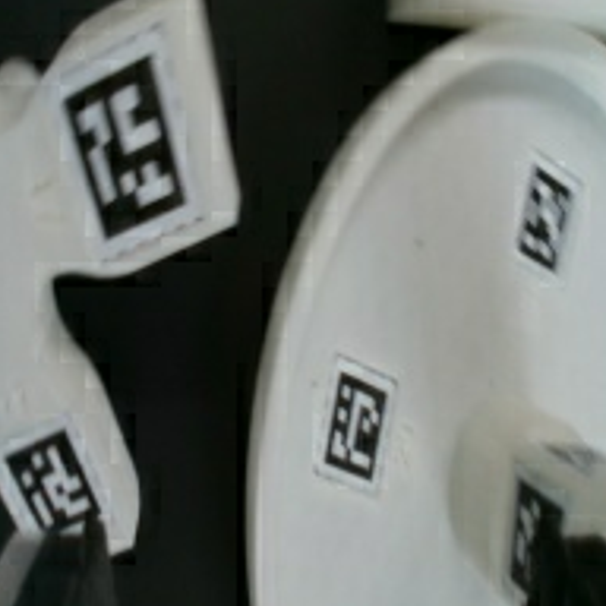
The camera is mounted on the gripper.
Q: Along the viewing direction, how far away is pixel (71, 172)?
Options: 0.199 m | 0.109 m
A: 0.109 m
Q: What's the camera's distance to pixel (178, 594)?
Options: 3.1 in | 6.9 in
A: 6.9 in
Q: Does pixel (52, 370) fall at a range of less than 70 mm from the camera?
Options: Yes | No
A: No
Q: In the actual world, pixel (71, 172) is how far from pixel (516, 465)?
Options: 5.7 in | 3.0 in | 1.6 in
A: 5.7 in
